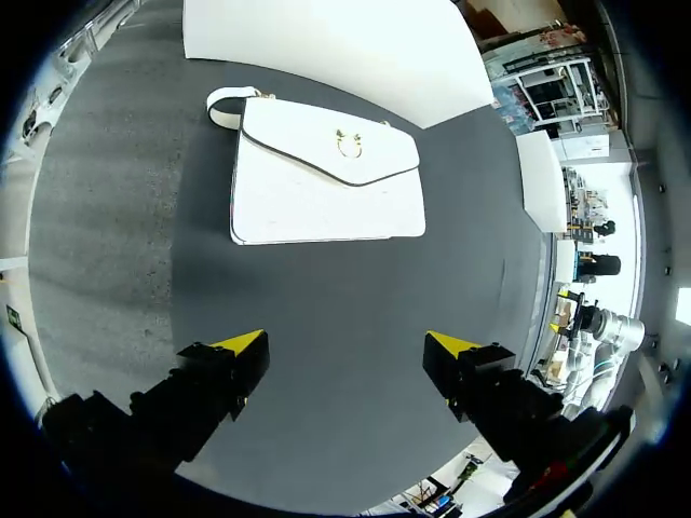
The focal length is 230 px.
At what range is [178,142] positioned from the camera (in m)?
0.172

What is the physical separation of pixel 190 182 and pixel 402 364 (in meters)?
0.384

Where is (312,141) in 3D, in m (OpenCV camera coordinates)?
(-0.028, -0.098, 0.176)

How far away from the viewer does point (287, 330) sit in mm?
244

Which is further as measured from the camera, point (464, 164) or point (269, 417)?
point (464, 164)

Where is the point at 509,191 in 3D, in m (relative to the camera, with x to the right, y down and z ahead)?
(0.490, -0.197, 0.535)

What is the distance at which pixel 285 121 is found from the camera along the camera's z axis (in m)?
0.165

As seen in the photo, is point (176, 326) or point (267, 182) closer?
point (267, 182)

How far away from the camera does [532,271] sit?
700 millimetres

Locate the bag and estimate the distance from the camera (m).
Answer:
[325, 174], 0.185 m

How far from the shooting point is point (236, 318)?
21.6 cm

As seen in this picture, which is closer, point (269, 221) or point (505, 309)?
point (269, 221)

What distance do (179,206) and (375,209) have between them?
19.7 centimetres

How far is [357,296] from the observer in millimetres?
286

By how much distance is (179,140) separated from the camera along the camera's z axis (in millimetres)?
172

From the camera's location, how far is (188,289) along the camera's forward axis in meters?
0.190

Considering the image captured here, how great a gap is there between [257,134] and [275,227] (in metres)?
0.078

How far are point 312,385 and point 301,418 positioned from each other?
0.191 feet
